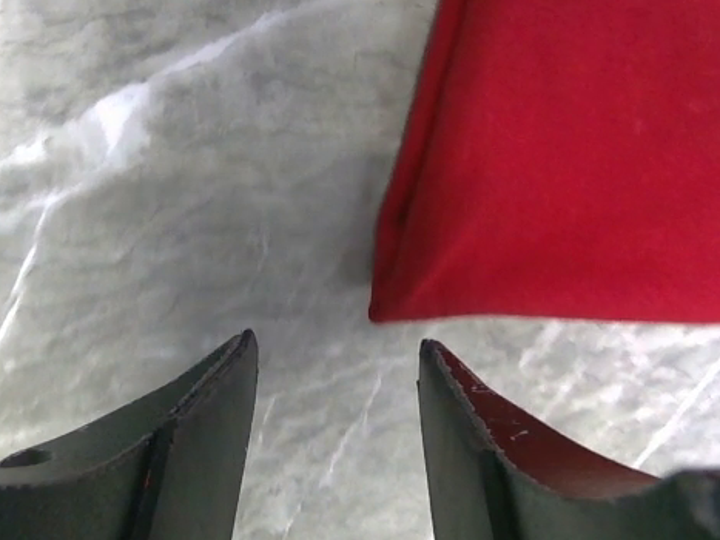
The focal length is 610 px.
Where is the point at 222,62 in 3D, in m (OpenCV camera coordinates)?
(-0.029, -0.044, 0.127)

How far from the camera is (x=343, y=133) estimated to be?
145 mm

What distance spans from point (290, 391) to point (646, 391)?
0.516 feet

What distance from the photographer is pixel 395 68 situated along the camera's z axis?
14.3 cm

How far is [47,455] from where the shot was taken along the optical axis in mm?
75

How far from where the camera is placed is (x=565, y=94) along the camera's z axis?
150mm

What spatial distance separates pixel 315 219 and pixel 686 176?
0.109m

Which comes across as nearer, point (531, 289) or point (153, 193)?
point (153, 193)

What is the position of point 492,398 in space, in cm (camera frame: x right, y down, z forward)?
(2.3, 2.2, 10.3)

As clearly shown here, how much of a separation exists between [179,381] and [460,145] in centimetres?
8.6

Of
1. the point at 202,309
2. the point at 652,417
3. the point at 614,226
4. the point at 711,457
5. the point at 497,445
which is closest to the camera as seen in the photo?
the point at 497,445

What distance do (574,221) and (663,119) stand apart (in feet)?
0.118

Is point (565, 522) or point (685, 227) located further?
point (685, 227)

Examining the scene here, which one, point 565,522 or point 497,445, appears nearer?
point 565,522

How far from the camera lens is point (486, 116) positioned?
0.147 metres

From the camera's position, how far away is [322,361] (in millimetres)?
175

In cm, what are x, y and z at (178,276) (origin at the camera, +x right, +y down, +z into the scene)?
(-4.4, 0.2, 14.6)

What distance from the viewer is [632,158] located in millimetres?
166

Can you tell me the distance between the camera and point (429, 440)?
0.422 feet

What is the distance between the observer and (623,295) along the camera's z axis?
18.8cm

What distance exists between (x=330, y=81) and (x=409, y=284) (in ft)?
0.185

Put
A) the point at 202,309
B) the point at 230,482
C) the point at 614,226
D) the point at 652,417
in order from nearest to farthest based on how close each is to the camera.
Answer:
1. the point at 230,482
2. the point at 202,309
3. the point at 614,226
4. the point at 652,417

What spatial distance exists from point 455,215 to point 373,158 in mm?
25
